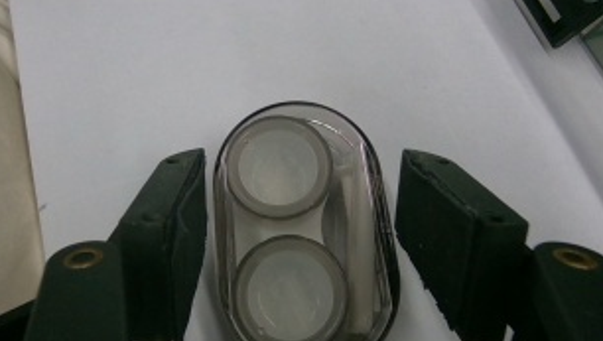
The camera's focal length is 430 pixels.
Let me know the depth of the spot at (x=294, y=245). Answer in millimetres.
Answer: I'd estimate 88 mm.
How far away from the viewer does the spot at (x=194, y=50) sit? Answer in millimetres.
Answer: Looks like 135 mm.
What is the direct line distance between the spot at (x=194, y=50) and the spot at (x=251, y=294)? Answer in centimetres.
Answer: Around 8.4 cm.
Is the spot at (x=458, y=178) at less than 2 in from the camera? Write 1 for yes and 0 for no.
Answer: 0
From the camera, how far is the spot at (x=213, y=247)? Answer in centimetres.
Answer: Its depth is about 10.1 cm.
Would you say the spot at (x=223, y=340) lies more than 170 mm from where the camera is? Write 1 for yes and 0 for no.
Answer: 0
